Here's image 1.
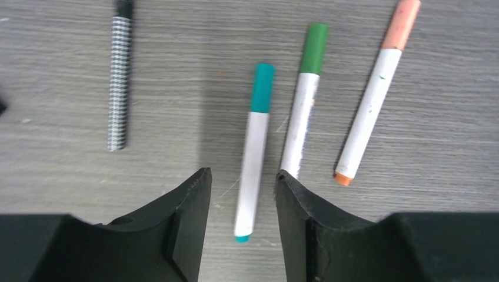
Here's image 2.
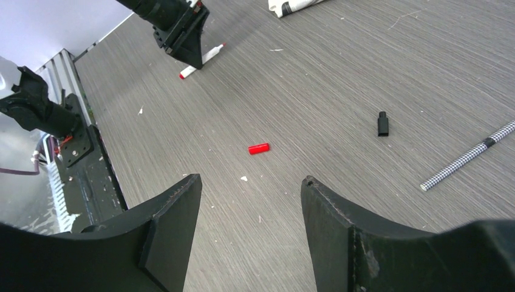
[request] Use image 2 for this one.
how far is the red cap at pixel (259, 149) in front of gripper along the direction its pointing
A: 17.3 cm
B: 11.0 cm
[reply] A
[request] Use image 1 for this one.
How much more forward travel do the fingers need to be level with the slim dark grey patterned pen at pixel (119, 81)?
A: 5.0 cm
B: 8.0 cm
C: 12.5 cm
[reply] A
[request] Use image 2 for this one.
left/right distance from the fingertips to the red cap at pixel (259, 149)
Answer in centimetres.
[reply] Right: 1.1 cm
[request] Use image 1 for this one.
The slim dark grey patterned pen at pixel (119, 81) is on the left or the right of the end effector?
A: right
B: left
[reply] B
